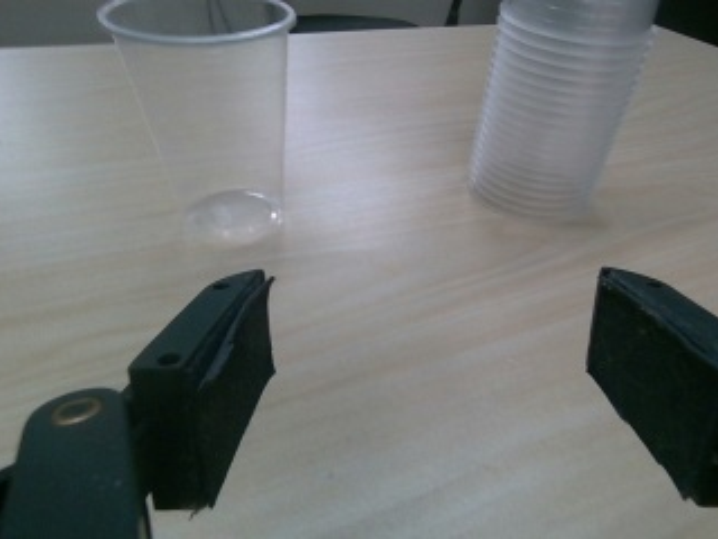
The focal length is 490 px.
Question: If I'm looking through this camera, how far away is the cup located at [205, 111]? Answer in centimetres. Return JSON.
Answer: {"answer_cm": 18.5}

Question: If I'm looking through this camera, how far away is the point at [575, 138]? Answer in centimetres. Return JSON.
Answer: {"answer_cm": 22.4}

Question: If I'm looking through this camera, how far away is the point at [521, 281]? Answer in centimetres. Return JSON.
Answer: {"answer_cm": 22.0}

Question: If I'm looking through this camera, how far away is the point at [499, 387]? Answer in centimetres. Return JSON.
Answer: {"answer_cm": 17.6}

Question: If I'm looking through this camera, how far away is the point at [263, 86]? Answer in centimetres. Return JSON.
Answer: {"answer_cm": 18.9}

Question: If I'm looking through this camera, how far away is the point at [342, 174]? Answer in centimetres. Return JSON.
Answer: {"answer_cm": 28.5}

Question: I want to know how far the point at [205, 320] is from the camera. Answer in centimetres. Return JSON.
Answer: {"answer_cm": 7.8}

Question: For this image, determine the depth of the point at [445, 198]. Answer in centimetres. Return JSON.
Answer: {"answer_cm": 26.9}

